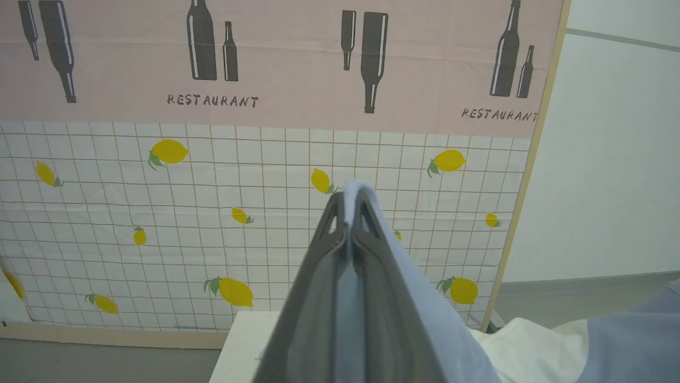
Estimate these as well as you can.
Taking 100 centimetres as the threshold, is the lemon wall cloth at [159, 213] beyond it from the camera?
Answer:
No.
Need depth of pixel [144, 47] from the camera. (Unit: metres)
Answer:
0.459 metres from the camera.
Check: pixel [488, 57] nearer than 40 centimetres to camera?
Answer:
No.
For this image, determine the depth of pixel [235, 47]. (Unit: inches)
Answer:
Looks like 18.6 inches.
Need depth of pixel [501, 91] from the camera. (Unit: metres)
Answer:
That's 0.528 metres.
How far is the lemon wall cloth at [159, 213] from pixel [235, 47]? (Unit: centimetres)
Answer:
I get 38.9 centimetres.
